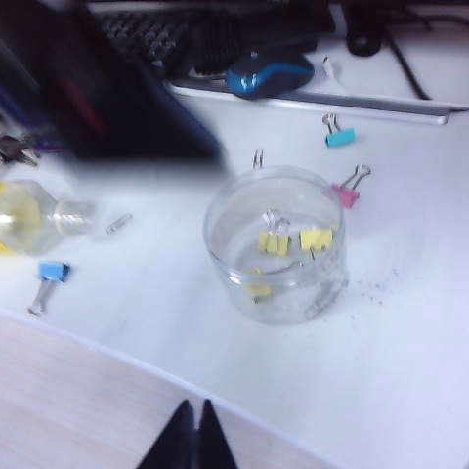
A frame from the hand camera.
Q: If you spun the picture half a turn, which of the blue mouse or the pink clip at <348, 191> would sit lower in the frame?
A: the blue mouse
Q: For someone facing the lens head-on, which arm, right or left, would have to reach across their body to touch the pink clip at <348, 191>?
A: right
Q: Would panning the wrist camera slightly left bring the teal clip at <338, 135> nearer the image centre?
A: no
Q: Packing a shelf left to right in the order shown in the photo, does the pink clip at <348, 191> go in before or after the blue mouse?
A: after
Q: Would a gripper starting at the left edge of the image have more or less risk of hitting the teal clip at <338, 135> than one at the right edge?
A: less
